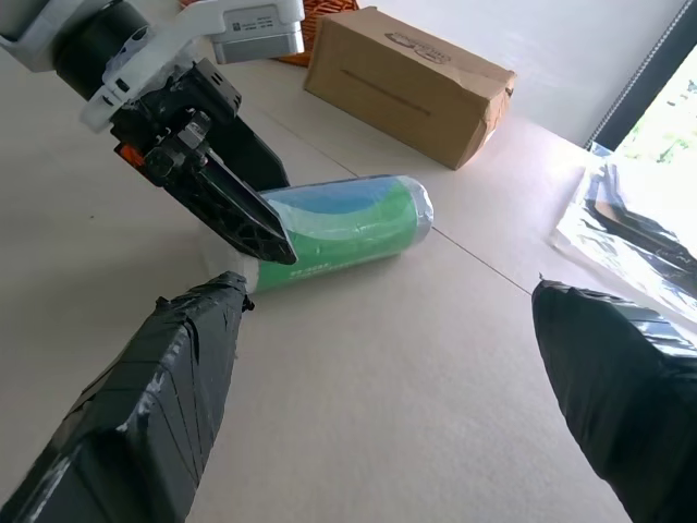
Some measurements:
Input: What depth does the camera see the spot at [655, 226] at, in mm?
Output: I'd estimate 402 millimetres.
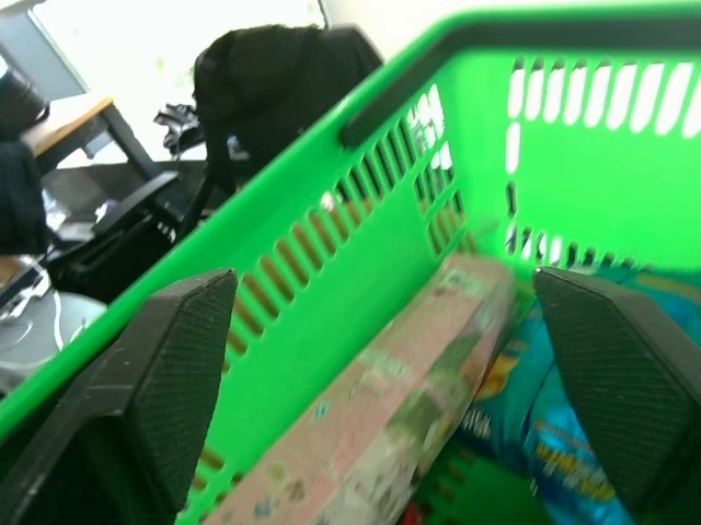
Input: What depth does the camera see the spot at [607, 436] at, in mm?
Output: I'd estimate 76 millimetres.
